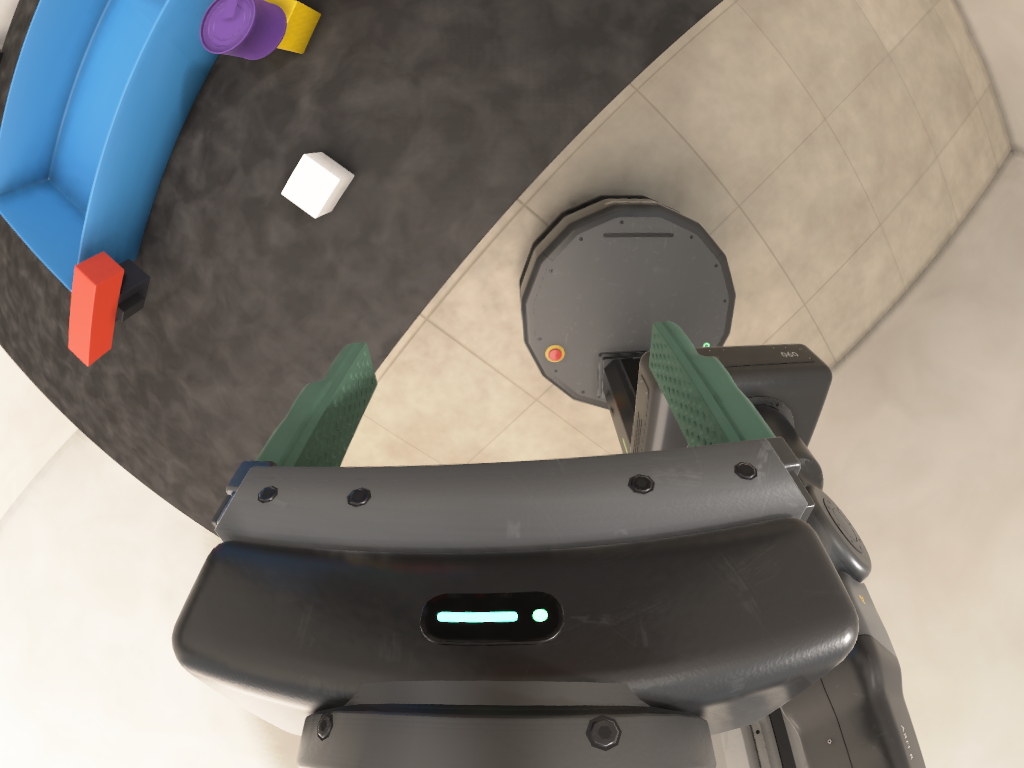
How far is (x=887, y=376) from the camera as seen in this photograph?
1104 millimetres

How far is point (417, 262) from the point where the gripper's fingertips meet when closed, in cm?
33.2

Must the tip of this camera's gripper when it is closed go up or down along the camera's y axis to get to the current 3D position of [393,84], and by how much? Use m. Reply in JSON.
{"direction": "up", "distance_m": 0.293}

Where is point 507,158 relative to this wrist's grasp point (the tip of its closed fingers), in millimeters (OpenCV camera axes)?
(-4, -219, 230)

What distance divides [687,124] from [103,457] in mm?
2744

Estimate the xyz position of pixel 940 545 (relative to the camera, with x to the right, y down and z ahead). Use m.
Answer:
(1.185, 0.447, 0.684)

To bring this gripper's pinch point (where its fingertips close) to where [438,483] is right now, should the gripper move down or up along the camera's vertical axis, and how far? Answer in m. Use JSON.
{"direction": "down", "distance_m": 0.030}

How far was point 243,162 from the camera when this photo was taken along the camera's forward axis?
0.378 metres

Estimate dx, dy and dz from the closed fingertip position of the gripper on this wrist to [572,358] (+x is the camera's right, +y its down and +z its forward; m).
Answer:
(0.151, -0.051, 0.888)

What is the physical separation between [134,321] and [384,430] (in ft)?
3.468

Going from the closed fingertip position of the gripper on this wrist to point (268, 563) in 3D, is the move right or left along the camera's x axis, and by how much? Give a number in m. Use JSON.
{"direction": "left", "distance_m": 0.039}

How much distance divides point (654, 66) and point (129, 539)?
104.28 inches

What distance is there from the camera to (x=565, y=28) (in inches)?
12.49

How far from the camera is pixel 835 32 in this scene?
27.91 inches

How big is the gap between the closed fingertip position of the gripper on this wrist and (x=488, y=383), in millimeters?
1224

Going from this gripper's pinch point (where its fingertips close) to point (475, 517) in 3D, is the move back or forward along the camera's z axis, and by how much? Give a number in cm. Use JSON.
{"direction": "back", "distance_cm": 9.6}

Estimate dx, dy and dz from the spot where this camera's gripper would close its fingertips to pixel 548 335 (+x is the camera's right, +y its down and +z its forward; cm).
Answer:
(8.9, -10.5, 85.4)

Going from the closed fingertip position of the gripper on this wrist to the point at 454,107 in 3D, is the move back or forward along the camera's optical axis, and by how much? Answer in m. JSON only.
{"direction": "forward", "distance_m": 0.200}

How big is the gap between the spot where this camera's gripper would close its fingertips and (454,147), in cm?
32.6

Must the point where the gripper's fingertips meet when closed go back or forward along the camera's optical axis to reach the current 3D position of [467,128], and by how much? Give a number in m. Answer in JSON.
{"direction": "forward", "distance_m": 0.213}
